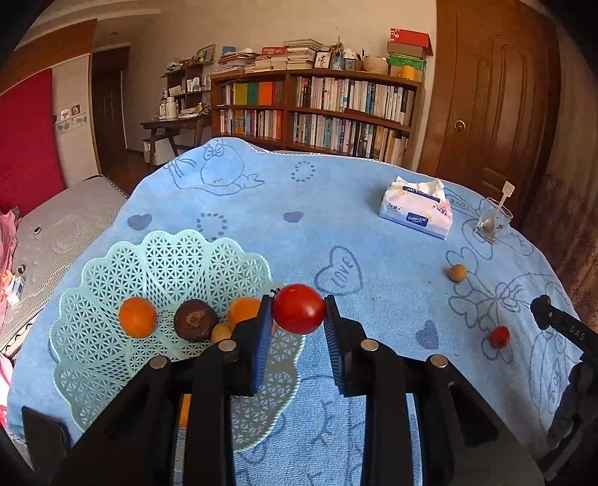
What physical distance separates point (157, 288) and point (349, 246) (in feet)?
0.798

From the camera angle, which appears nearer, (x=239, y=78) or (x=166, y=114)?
(x=239, y=78)

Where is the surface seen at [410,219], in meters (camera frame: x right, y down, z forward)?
(0.188, -0.042, 0.346)

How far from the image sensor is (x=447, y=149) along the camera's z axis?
1083 mm

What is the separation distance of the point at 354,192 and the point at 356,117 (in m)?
0.966

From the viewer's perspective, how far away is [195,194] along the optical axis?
331 millimetres

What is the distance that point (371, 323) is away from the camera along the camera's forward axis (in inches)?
8.62

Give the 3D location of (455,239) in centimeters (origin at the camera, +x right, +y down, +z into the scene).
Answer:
(28.4, -0.9, 34.0)

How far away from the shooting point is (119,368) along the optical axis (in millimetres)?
137

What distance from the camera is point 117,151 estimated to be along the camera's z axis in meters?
3.761

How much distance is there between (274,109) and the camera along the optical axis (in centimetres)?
143.5

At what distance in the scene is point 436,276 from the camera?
0.897 feet

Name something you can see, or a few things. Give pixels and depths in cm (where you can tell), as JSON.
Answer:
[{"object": "mint basket", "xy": [112, 359]}, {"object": "red tomato", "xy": [298, 308], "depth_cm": 10.8}]

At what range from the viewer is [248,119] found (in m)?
1.605

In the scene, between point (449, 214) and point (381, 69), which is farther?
point (381, 69)

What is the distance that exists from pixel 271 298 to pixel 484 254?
15.97 inches

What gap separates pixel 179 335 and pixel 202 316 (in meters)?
0.028

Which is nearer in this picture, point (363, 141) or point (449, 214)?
point (449, 214)
